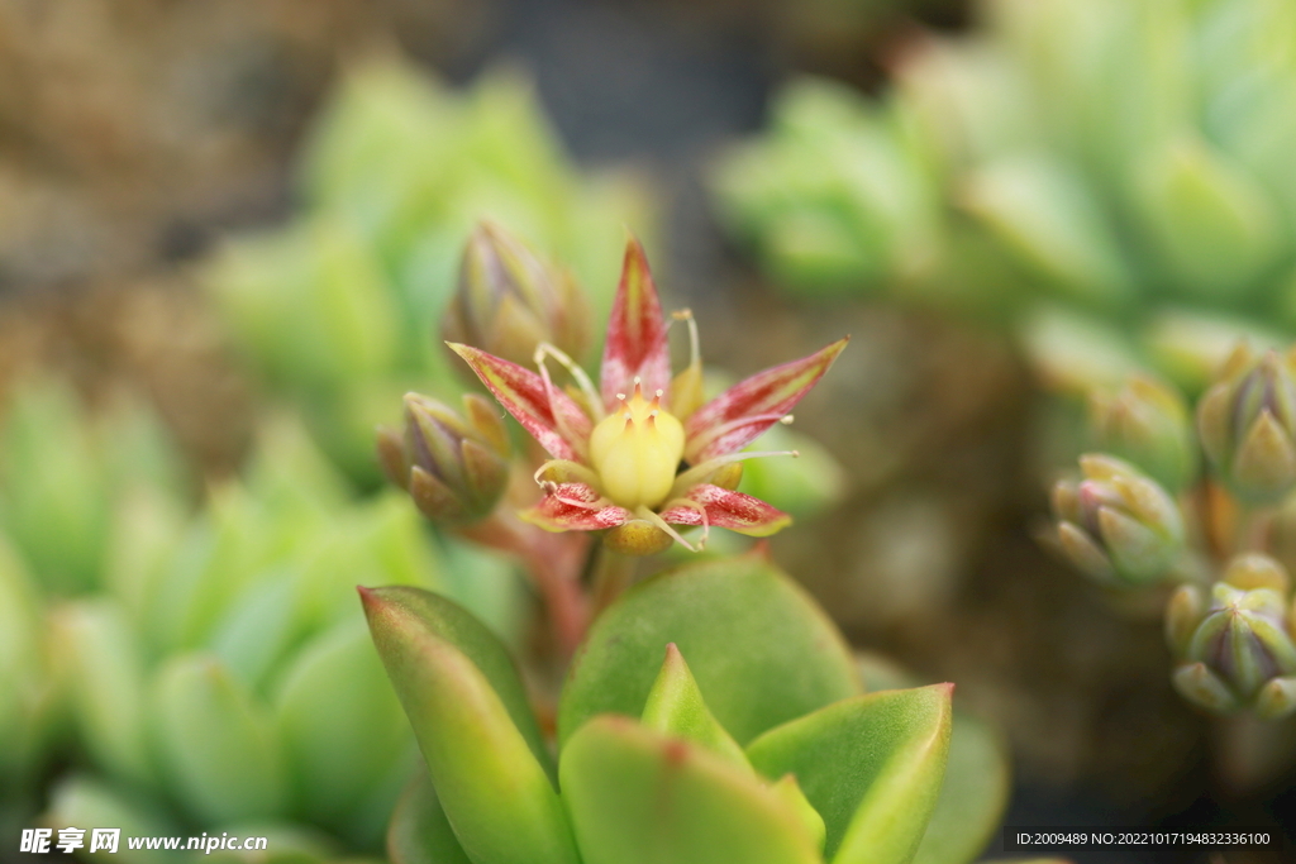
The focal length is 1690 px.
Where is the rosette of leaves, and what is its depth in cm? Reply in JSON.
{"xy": [405, 240], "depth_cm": 9.1}
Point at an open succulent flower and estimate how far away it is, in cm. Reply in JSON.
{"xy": [644, 429], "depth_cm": 6.0}
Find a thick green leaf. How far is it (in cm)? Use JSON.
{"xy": [719, 647], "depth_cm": 6.4}
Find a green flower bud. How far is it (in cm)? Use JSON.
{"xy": [514, 301], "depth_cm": 6.6}
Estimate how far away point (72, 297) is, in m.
0.098
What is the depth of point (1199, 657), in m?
0.064
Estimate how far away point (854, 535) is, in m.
0.099
